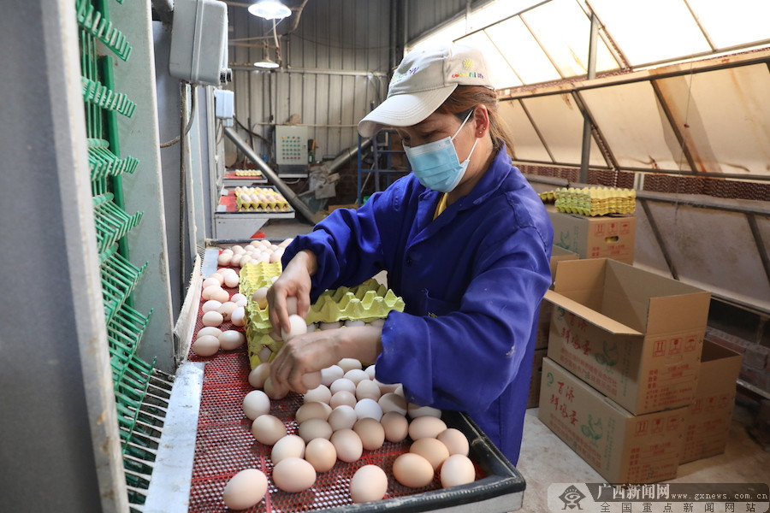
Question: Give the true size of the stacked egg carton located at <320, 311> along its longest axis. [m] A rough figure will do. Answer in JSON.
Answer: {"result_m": 0.3}

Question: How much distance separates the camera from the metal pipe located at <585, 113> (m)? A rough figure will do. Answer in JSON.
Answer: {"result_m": 3.7}

